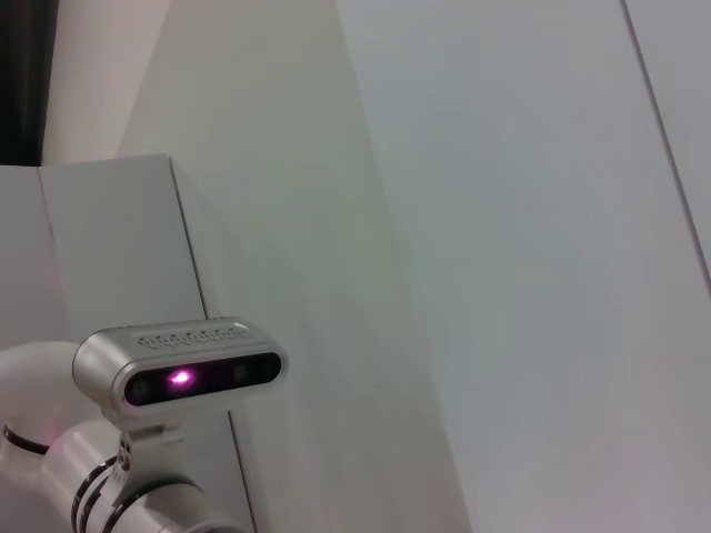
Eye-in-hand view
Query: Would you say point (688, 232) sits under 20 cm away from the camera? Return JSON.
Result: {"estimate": false}
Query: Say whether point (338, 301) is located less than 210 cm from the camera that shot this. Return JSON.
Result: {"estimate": true}
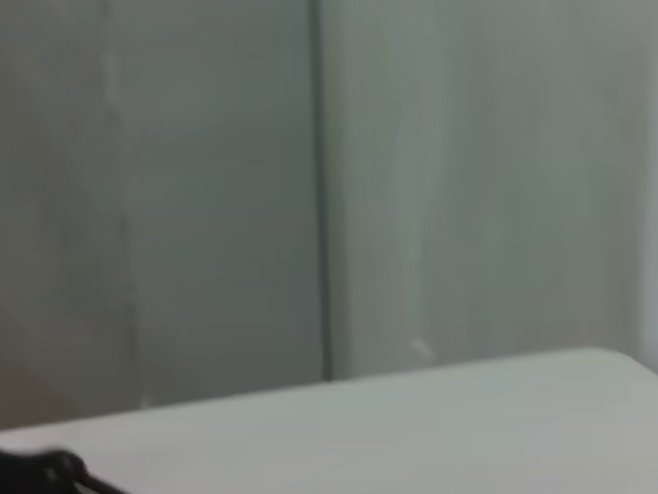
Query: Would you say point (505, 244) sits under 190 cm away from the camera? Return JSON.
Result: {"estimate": true}
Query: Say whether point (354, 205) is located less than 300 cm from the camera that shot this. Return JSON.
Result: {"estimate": true}
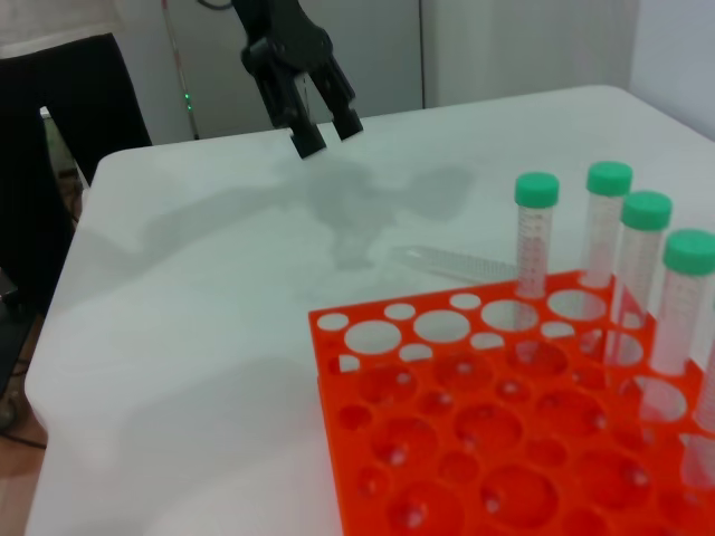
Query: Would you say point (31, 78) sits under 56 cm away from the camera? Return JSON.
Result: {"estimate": false}
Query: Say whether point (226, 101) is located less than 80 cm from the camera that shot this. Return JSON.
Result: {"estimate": false}
